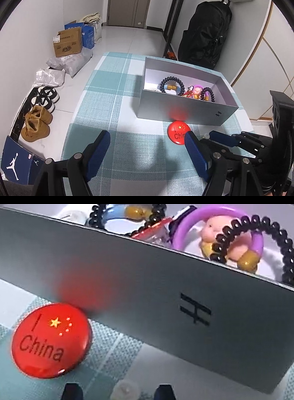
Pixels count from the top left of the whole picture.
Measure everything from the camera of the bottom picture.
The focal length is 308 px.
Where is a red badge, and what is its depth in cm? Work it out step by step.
Location: (51, 340)
Edges: (16, 364), (86, 317)
Apparent span = sqrt((86 - 16)^2 + (364 - 317)^2) = 84 px
Actual span: about 4.3 cm
Distance = focal length * actual span / apparent span = 308 * 4.3 / 84 = 15.8 cm
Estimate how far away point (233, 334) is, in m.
0.106
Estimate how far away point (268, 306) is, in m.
0.087
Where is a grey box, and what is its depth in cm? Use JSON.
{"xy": [212, 317], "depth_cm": 10.5}
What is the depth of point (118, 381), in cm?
13.7
